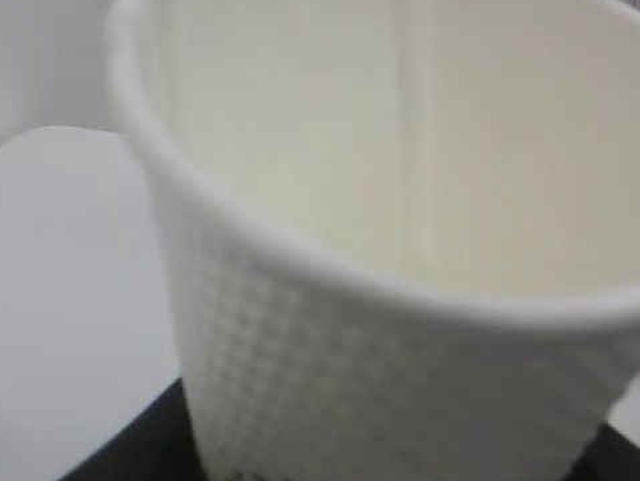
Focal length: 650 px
Q: Give me the direct distance from the surface at (313,395) to the surface at (127,171). Report lengths in metres.
A: 0.553
Q: Now find how far the surface at (548,260) is from the cup located at (379,377). Report lengths in metres.
A: 0.058
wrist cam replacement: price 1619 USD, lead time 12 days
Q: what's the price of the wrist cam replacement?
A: 1619 USD
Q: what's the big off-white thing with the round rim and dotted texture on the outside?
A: a cup, looks like paper
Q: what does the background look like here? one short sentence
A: It's a plain, blurry pale grey area with no clear detail.
Q: distance camera the surface at (500,229)
Report lengths in metres.
A: 0.115
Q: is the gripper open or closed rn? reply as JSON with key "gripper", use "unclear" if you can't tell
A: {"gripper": "unclear"}
